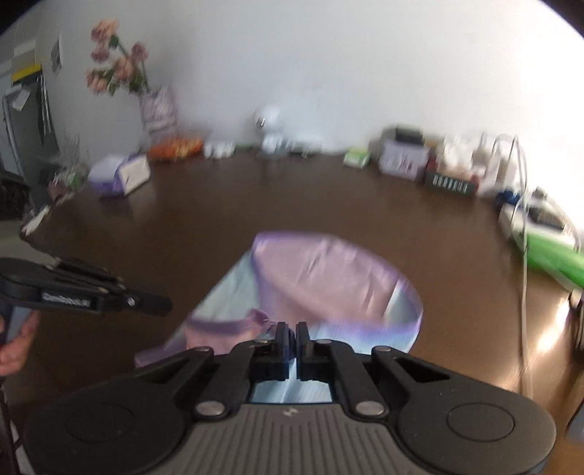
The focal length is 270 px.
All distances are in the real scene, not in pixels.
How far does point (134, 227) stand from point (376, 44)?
2.018ft

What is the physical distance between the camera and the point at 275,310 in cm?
25.2

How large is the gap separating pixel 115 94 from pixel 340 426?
1.649 meters

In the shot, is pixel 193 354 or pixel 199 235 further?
pixel 199 235

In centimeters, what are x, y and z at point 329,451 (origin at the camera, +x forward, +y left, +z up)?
(4.3, -0.7, -3.6)

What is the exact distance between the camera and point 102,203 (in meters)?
0.534

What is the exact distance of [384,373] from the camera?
76mm

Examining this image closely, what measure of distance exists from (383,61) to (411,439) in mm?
649

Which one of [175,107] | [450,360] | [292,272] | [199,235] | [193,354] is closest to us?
[193,354]

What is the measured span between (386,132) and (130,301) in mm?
606

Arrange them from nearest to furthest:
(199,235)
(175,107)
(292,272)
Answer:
(292,272) → (199,235) → (175,107)

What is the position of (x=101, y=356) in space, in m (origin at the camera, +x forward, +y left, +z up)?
(0.213, 0.189, -0.092)

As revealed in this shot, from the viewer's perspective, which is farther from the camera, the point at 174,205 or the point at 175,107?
the point at 175,107

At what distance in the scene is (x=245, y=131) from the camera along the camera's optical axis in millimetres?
752

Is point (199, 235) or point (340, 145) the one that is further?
point (340, 145)

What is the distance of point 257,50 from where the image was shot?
1.860 ft

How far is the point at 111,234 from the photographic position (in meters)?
0.405

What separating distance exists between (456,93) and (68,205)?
1.013 metres

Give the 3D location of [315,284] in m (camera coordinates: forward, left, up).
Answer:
(0.277, -0.025, -0.021)

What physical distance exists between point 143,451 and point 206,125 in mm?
956

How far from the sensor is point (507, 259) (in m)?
0.282

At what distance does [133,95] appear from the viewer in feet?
3.139

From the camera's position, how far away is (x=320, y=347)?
99mm
